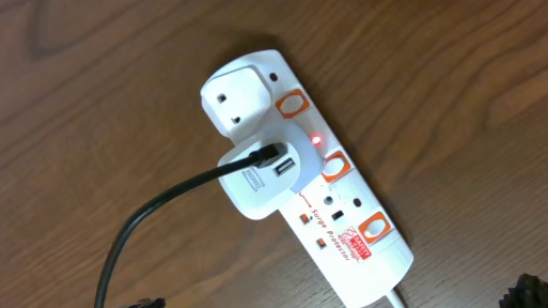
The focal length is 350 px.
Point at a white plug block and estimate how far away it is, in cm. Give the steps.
Location: (338, 218)
Edges: (218, 71), (373, 301)
Size in the image = sqrt((373 - 218)^2 + (301 - 71)^2) = 277 px
True size ≈ 20.7 cm
Depth = focal length * true size / size in the image = 350 * 20.7 / 277 = 26.2 cm
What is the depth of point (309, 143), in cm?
22.2
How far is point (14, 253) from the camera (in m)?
0.323
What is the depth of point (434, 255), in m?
0.281
